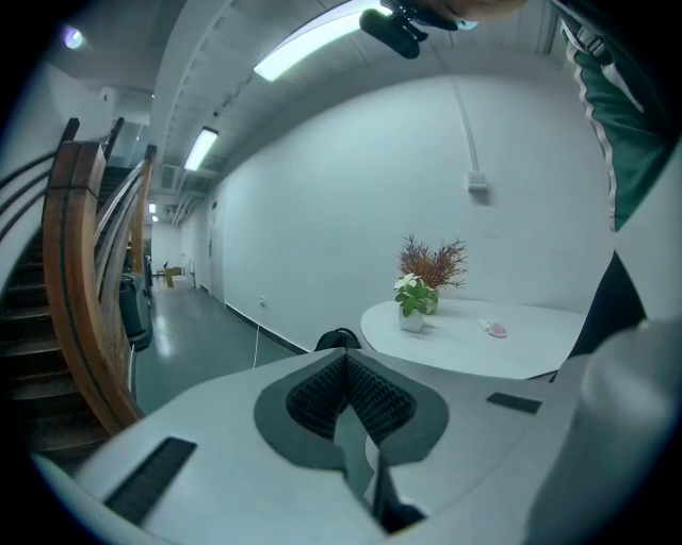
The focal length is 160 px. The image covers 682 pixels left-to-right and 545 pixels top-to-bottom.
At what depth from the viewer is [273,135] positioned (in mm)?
1427

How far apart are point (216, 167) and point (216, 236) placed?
1.374 m

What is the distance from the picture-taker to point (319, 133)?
1090mm

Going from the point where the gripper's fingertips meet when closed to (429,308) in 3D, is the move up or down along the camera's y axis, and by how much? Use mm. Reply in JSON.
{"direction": "down", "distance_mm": 79}

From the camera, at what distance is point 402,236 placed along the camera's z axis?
0.839 meters

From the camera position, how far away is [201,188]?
2.674 metres

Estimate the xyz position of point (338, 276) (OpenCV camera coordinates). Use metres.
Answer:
(-0.039, 0.044, 1.076)

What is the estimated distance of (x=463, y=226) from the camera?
26.48 inches

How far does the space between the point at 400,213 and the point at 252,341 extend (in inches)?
71.76

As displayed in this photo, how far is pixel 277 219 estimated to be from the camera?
4.566 ft

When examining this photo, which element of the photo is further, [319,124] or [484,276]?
[319,124]

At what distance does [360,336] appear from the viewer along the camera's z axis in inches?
39.88

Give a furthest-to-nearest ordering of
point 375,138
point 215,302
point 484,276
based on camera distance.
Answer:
point 215,302 → point 375,138 → point 484,276

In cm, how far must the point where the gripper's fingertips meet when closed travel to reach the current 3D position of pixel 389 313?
44.9

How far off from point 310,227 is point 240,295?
150.8 cm

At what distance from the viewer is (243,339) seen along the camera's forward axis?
5.030 ft

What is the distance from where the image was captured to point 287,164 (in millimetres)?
1300

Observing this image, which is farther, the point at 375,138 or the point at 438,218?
the point at 375,138

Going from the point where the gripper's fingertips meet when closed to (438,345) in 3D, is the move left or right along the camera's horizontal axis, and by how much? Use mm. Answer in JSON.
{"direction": "right", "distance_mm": 210}

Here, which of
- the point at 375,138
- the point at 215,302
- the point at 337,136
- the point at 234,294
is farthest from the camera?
the point at 215,302

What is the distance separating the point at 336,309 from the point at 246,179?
1974 millimetres

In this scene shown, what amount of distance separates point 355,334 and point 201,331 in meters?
1.865

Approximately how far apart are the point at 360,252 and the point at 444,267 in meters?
0.550

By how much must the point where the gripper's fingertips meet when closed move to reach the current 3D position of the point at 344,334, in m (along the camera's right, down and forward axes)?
(-0.004, 0.377, 0.912)

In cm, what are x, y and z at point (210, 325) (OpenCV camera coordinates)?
(-173.4, 72.3, 168.6)

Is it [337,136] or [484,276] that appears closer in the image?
[484,276]

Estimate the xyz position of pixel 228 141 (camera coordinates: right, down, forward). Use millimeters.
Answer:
(-1733, -1938, 1725)
